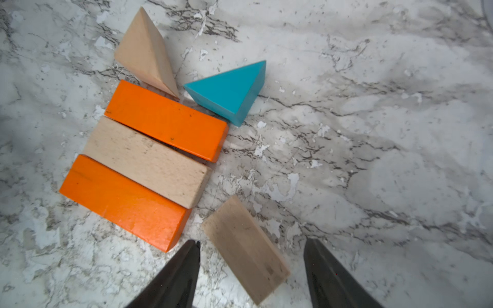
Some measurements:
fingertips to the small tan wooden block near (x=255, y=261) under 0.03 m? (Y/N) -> Y
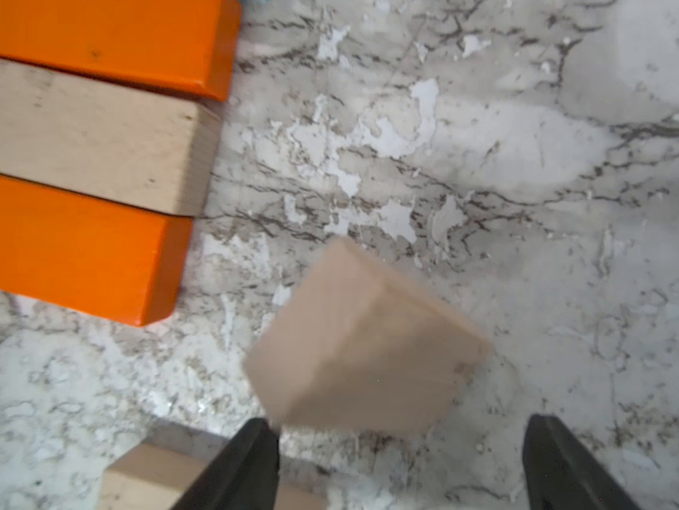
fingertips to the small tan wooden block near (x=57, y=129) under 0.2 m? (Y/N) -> Y
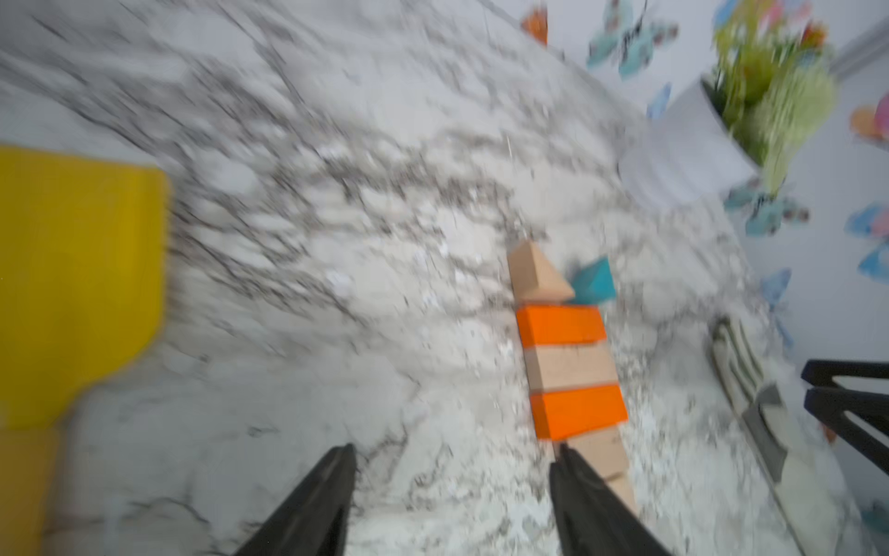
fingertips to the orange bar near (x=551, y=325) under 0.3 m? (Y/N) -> Y
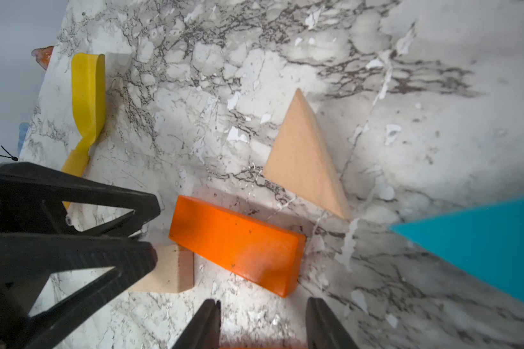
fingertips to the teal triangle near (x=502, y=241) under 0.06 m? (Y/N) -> N
